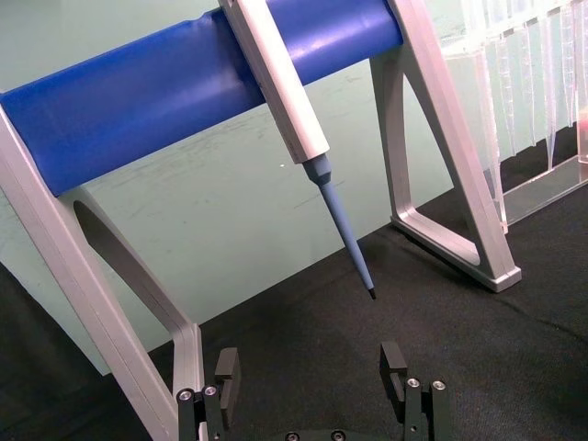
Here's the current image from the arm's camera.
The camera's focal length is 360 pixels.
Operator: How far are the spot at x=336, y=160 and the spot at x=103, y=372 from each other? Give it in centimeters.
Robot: Close to 63.2 centimeters.
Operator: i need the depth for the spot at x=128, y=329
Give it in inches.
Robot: It's about 9.5 inches away.
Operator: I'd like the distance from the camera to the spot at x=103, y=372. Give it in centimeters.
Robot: Close to 71.1 centimeters.
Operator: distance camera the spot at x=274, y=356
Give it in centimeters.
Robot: It's roughly 33.2 centimeters from the lens.
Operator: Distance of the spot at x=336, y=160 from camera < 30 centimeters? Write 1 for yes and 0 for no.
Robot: 0
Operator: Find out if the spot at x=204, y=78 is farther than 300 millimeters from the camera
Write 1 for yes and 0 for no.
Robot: 0
